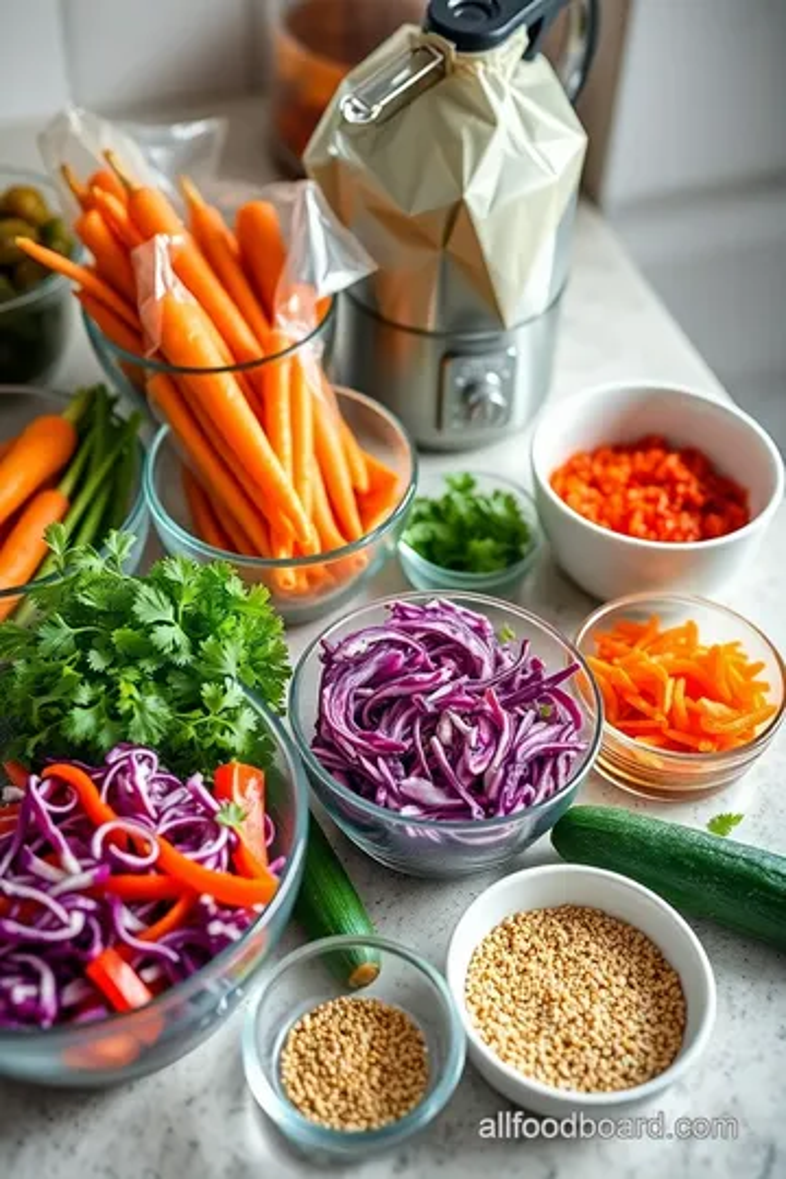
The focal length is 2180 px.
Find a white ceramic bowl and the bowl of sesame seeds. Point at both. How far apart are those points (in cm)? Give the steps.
White ceramic bowl: pixel (616, 907), depth ≈ 100.2 cm
Bowl of sesame seeds: pixel (579, 990), depth ≈ 98.2 cm
Gap in the image plane ≈ 3.9 cm
Depth gap = 100.2 - 98.2 = 2.0 cm
Straight-line distance = √(gap in the image plane² + depth gap²) = √(3.9² + 2.0²) = 4.4 cm
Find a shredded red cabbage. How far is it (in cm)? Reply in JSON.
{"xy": [444, 717], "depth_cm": 101.1}
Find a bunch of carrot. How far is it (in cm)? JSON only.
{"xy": [221, 411], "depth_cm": 111.2}
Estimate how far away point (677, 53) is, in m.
1.351
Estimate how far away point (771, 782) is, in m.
1.078
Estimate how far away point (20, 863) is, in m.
0.940
